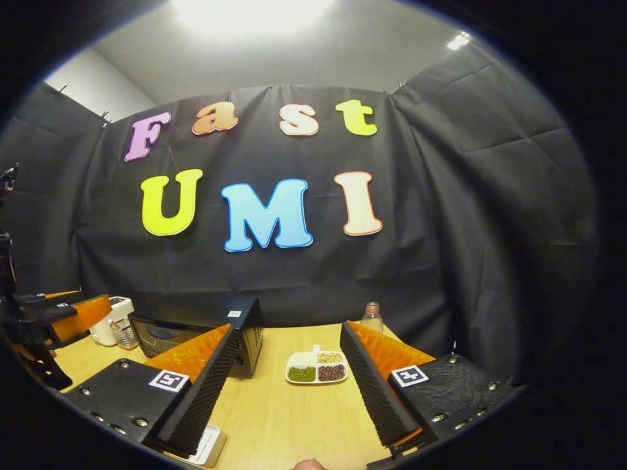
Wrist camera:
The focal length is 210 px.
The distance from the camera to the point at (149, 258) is 0.671 meters.
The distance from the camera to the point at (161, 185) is 0.694 meters.
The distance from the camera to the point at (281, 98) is 0.801 meters.
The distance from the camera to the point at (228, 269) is 0.714 meters.
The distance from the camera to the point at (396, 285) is 0.763 meters.
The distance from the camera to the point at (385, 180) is 0.805 meters.
